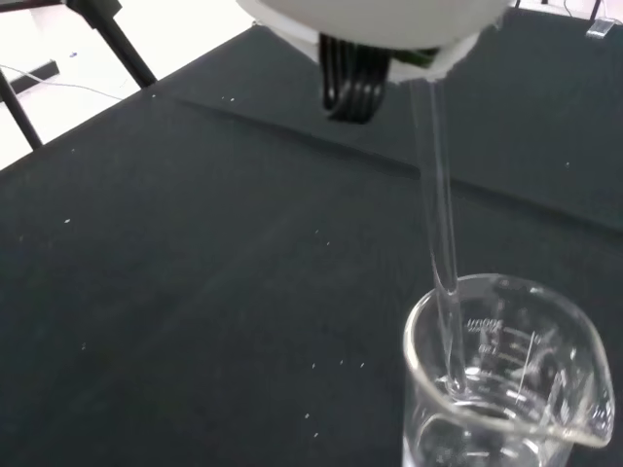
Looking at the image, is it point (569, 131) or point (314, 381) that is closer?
point (314, 381)

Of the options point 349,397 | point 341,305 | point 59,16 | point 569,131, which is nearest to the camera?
point 349,397

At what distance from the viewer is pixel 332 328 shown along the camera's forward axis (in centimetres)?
34.3

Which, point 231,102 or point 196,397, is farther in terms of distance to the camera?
point 231,102

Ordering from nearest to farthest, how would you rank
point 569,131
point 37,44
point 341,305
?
1. point 341,305
2. point 569,131
3. point 37,44

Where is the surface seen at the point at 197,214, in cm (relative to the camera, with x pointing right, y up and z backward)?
(-8.5, 1.5, -43.3)

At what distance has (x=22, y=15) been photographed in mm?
2260

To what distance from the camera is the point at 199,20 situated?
2738mm

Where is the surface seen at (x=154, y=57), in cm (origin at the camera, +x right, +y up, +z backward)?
(-66.0, 73.1, -247.1)

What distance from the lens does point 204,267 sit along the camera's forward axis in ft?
1.281

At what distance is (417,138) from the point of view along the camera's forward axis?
486mm

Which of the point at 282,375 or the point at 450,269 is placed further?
the point at 450,269

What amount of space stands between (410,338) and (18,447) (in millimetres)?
215

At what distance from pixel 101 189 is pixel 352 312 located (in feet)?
0.770

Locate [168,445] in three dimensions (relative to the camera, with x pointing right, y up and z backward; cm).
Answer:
(-7.2, -10.4, -29.6)

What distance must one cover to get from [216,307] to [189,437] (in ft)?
0.280

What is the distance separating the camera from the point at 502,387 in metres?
0.260

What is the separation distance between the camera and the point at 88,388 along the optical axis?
325mm

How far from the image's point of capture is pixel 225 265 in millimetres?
391

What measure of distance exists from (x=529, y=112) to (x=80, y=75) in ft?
7.264

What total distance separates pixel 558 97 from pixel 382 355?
320 mm

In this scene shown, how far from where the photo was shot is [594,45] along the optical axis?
59.1cm

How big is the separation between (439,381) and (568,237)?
6.92 inches
